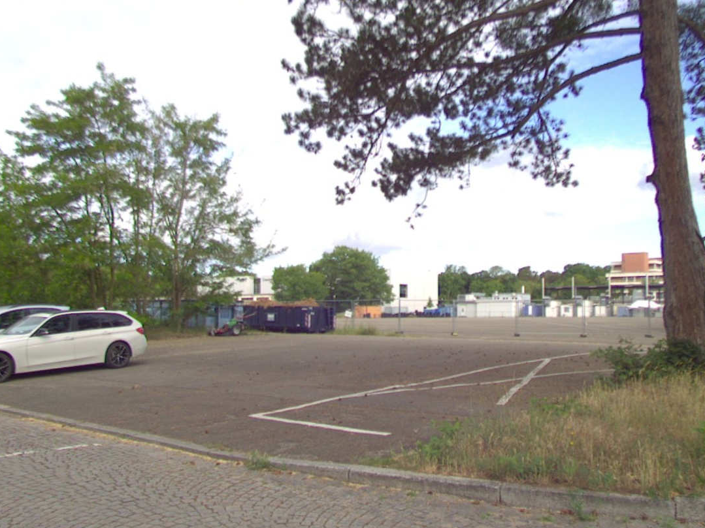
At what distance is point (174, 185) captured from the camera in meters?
26.7

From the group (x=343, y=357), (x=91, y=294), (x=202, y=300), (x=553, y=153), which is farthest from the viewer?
(x=202, y=300)

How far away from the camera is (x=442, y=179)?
44.5 ft

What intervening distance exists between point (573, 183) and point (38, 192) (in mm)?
17660

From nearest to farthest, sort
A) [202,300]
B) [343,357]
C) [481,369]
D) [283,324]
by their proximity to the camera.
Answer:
[481,369] < [343,357] < [202,300] < [283,324]

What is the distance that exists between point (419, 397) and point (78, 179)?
18.8m

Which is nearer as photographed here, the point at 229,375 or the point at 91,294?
the point at 229,375

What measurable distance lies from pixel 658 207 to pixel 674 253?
3.10ft

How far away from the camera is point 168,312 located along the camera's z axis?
2956 centimetres

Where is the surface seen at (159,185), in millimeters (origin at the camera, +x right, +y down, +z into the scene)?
(-8940, -3500, 30504)

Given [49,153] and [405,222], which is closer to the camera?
[405,222]

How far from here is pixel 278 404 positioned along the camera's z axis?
1006 centimetres

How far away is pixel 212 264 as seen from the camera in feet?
87.0

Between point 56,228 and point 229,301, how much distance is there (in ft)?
25.1

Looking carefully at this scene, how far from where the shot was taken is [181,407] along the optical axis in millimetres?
10132

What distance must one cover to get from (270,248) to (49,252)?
8922 millimetres

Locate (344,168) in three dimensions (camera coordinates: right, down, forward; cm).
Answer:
(-17, -200, 1413)

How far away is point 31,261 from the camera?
78.1 ft

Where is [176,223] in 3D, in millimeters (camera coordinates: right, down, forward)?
(-7774, -1717, 28975)

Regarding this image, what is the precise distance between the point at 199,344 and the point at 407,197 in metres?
13.4

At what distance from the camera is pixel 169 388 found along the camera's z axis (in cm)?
1233

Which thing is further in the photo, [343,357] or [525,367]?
[343,357]

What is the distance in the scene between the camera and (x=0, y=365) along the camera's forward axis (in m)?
13.8
